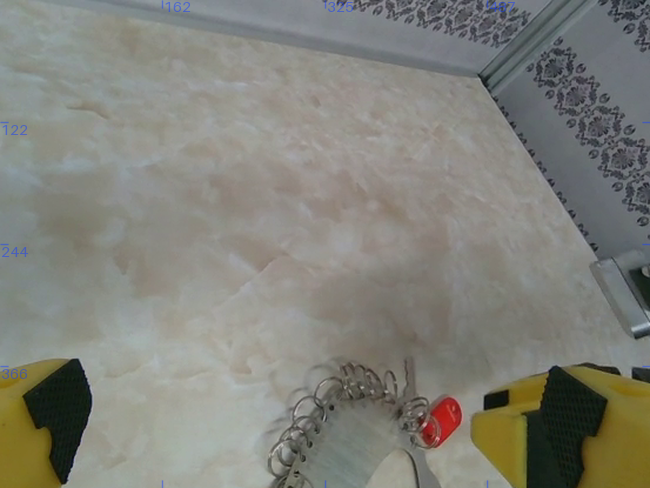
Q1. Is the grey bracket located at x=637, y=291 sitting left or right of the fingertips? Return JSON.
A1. {"result": "right"}

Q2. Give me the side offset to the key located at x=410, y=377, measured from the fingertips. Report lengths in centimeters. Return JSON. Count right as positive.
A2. {"right_cm": 7.5}

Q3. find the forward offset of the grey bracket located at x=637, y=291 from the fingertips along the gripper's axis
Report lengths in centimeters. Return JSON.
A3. {"result_cm": 11.2}

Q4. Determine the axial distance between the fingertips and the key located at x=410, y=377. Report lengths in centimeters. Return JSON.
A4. {"result_cm": 20.0}

